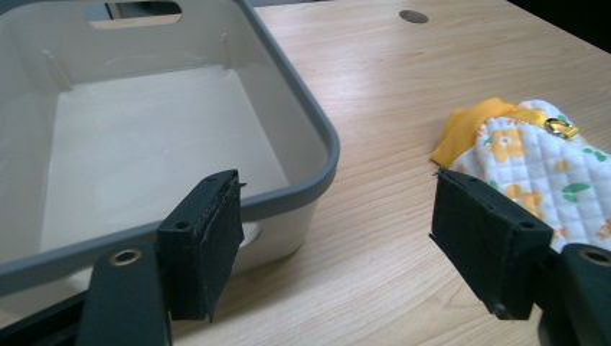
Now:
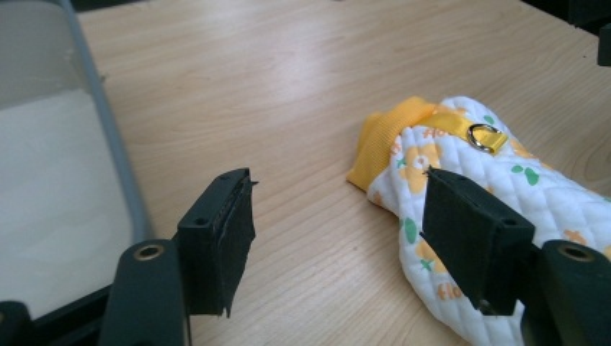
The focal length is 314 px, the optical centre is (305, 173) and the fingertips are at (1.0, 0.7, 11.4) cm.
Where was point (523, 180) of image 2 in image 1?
[593, 158]
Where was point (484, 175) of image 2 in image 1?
[560, 152]
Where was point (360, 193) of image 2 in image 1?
[442, 169]
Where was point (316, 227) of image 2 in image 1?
[406, 188]
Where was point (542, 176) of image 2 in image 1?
[608, 157]
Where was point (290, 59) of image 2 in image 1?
[379, 64]
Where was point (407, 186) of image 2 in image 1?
[492, 157]
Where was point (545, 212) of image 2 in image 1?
[610, 180]
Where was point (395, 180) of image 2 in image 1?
[481, 154]
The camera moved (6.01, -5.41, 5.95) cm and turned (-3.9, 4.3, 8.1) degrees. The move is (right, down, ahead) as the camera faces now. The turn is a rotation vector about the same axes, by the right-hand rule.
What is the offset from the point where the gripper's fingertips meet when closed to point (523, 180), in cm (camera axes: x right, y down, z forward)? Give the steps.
In image 1: (593, 158)
Lens distortion: small
Corrected for the turn = (593, 158) rotated by (3.9, -4.3, -8.1) degrees = (549, 101)
Disparity in y = 101 − 180 = -79 px
Pixels from centre = 101 − 173 = -72 px
Depth = (focal length × move down − pixels from centre × move ahead) ÷ disparity = (314 × (-5.41) − (-72) × 5.95) ÷ (-79) = (-1698.74 − (-428.4)) ÷ (-79) = -1270.34 ÷ (-79) = 16.1 cm
Right of the camera = (x − centre x) × depth ÷ focal length = (523 − 305) × 16.1 ÷ 314 = 11.2 cm
Down from the camera = (y − centre y) × depth ÷ focal length = (180 − 173) × 16.1 ÷ 314 = 0.4 cm
From the fingertips = (right, down, depth) − fingertips = (11.2, 0.4, 16.1) − (1.0, 0.7, 11.4) = (10.2, -0.3, 4.7) cm
Between the fingers? no
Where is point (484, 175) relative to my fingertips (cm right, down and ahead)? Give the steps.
In image 1: (560, 152)
Lens distortion: small
Corrected for the turn = (560, 152) rotated by (3.9, -4.3, -8.1) degrees = (519, 100)
Disparity in y = 100 − 175 = -75 px
Pixels from centre = 100 − 173 = -73 px
Depth = (focal length × move down − pixels from centre × move ahead) ÷ disparity = (314 × (-5.41) − (-73) × 5.95) ÷ (-75) = (-1698.74 − (-434.35)) ÷ (-75) = -1264.39 ÷ (-75) = 16.9 cm
Right of the camera = (x − centre x) × depth ÷ focal length = (484 − 305) × 16.9 ÷ 314 = 9.6 cm
Down from the camera = (y − centre y) × depth ÷ focal length = (175 − 173) × 16.9 ÷ 314 = 0.1 cm
From the fingertips = (right, down, depth) − fingertips = (9.6, 0.1, 16.9) − (1.0, 0.7, 11.4) = (8.6, -0.6, 5.5) cm
Between the fingers? no
